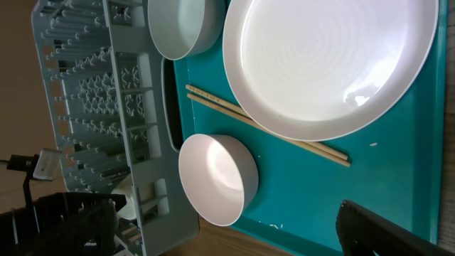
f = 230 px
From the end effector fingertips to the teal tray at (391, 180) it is 17.2 centimetres.
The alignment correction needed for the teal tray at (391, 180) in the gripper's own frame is 14.0 centimetres right and 5.0 centimetres down.
